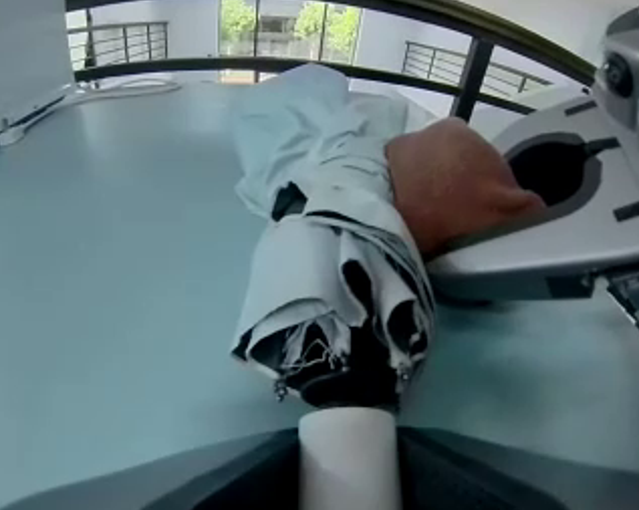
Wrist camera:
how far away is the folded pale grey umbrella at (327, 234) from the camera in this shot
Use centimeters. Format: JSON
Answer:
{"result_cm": 11}
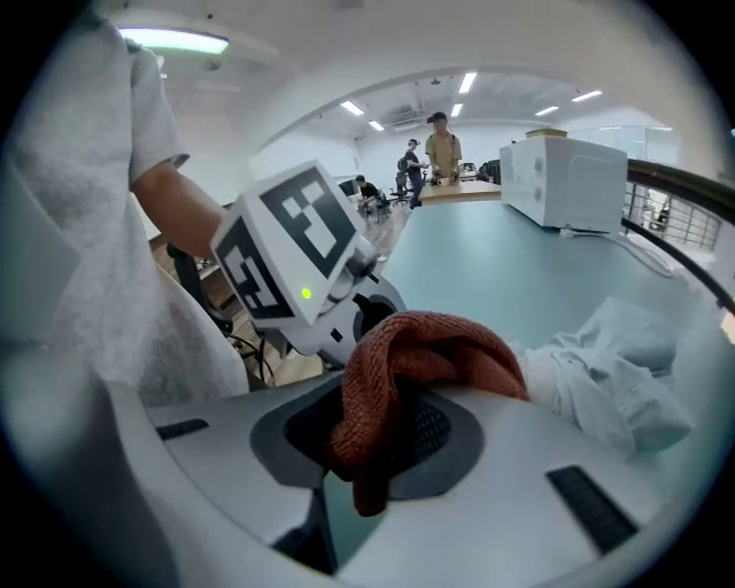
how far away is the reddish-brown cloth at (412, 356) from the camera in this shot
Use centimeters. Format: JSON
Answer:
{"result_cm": 9}
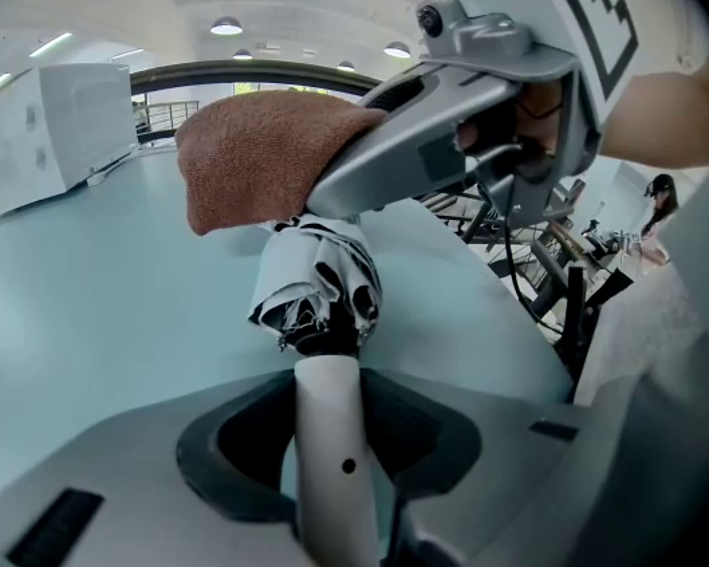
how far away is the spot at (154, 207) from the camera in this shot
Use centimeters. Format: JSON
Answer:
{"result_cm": 18}
